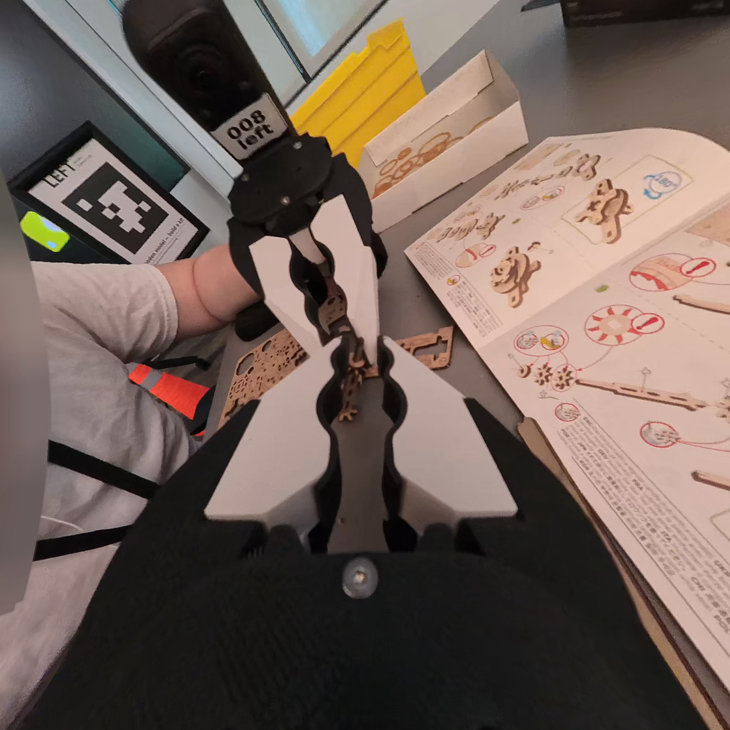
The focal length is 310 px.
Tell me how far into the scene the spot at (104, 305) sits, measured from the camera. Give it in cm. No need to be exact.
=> 35cm
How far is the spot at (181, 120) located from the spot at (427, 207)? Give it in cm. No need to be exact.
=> 279cm
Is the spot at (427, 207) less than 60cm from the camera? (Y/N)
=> Y
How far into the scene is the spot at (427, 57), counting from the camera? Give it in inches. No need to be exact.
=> 85in
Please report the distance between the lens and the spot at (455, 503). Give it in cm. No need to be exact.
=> 7cm
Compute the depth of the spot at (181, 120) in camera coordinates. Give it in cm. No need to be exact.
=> 217cm
